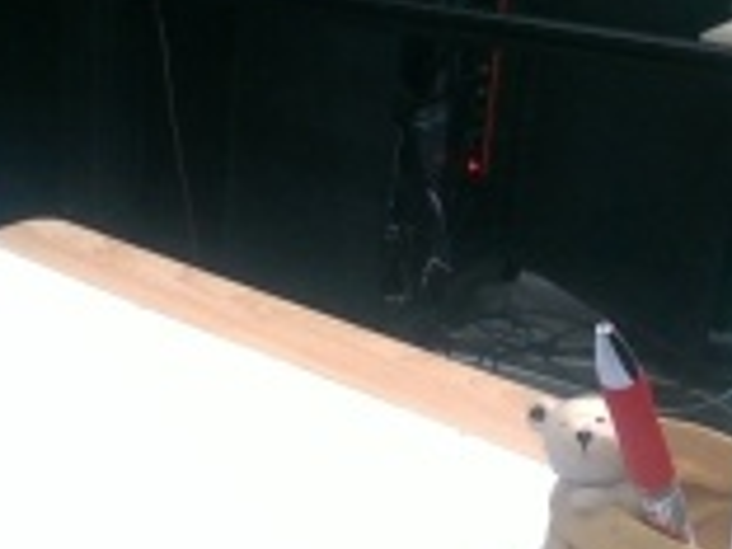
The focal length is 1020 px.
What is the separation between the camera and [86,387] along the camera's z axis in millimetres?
472

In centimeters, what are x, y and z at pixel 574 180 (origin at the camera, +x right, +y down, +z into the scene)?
(39.5, -18.4, 200.7)

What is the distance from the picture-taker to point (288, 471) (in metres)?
0.430

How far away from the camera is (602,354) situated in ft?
0.829

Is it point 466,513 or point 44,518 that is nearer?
point 44,518

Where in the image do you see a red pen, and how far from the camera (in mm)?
(635, 429), 266 mm

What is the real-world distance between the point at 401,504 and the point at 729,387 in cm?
158.4

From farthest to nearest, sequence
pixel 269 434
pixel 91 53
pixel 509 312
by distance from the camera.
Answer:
1. pixel 509 312
2. pixel 91 53
3. pixel 269 434

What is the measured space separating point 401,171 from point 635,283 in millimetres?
471

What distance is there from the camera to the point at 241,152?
1.540 m

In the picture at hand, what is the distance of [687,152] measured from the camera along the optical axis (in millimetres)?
1768

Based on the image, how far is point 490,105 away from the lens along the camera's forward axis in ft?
6.847

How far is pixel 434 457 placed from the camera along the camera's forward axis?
0.452 m

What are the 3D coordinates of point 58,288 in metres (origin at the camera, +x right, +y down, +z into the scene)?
(-0.176, 0.008, 0.568)

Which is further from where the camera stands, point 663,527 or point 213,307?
point 213,307

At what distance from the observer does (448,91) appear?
82.26 inches

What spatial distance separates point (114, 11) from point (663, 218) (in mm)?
1006

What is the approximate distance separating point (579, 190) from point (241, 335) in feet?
4.947
